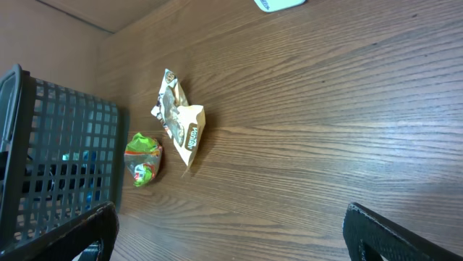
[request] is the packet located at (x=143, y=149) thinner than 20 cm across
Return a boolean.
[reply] true
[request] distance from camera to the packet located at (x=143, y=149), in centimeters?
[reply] 58.0 cm
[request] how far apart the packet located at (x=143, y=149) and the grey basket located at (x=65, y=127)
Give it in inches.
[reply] 8.2 in
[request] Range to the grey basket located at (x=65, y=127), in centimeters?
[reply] 58.8 cm
